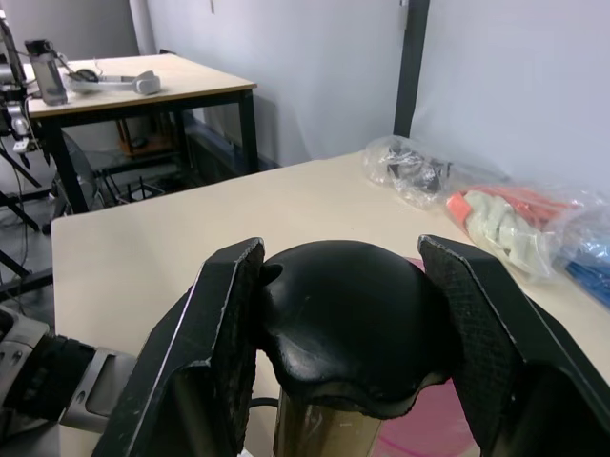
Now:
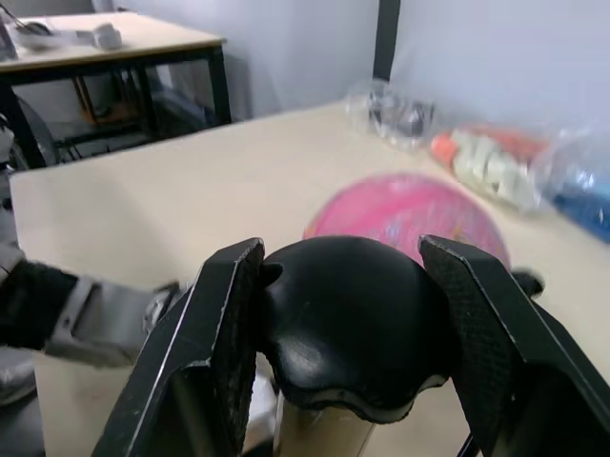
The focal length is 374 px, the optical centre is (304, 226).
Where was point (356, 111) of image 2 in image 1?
[375, 165]
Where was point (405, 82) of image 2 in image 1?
[424, 138]
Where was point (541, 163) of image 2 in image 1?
[554, 229]
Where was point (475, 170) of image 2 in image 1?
[487, 233]
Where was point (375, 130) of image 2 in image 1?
[392, 185]
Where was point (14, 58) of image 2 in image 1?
[65, 102]
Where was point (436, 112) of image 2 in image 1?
[452, 171]
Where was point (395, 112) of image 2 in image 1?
[412, 168]
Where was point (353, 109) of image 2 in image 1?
[371, 162]
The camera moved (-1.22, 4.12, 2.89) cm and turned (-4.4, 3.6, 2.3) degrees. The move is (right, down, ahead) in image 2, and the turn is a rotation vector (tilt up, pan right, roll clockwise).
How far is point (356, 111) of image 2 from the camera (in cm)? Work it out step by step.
Match in image 1: (375, 165)
Lens distortion: small
With the camera's turn undone = (375, 165) rotated by (4.4, -3.6, -2.3) degrees = (349, 133)
Parallax in y = 133 - 111 = 22 px
Pixels from centre = 133 - 226 = -93 px
Depth = (focal length * move down - pixels from centre * move ahead) / parallax = (374 * 4.12 - (-93) * 2.89) / 22 = (1540.88 - (-268.77)) / 22 = 1809.65 / 22 = 82.3 cm
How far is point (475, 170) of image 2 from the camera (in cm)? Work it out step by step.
Match in image 1: (487, 233)
Lens distortion: small
With the camera's turn undone = (487, 233) rotated by (4.4, -3.6, -2.3) degrees = (459, 198)
Parallax in y = 198 - 170 = 28 px
Pixels from centre = 198 - 226 = -28 px
Depth = (focal length * move down - pixels from centre * move ahead) / parallax = (374 * 4.12 - (-28) * 2.89) / 28 = (1540.88 - (-80.92)) / 28 = 1621.8 / 28 = 57.9 cm
